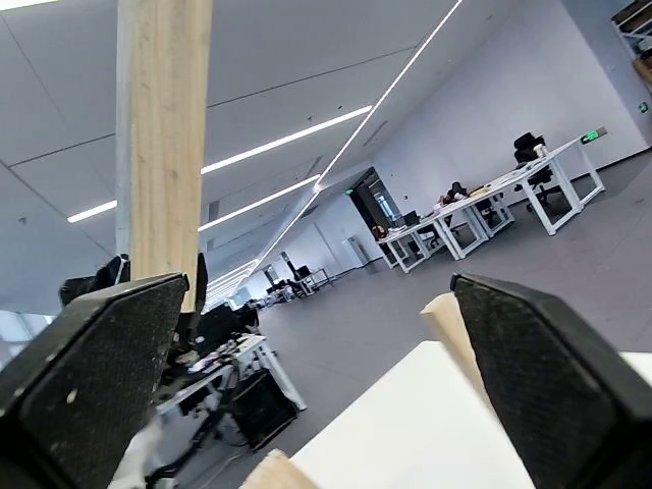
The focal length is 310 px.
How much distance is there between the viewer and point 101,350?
6.2 centimetres

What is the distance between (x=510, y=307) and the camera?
6.9 cm

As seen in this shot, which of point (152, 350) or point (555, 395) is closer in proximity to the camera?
point (555, 395)

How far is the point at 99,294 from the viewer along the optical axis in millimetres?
71

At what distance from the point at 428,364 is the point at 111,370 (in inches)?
28.50

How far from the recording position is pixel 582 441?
0.166 feet

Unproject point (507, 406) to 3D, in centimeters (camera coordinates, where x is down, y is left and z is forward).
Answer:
(3.4, -4.5, 7.5)

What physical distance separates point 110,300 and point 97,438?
0.027 meters

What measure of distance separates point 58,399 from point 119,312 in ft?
0.068

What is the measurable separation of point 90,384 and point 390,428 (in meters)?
0.605

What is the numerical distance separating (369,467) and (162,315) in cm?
54.2

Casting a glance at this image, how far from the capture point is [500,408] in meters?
0.079

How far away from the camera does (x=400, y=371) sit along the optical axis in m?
0.734

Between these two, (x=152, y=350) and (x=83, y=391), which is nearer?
(x=83, y=391)

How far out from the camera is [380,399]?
2.214 feet

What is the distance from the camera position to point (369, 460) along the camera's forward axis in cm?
52.0

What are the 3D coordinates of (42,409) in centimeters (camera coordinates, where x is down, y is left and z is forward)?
(2.3, 4.4, 4.8)

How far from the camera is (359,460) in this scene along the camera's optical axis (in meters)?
0.533

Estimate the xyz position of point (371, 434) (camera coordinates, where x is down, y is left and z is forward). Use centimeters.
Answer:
(32.0, -9.3, 58.4)

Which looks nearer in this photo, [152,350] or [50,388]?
[50,388]

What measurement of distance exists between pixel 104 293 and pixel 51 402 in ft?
0.089
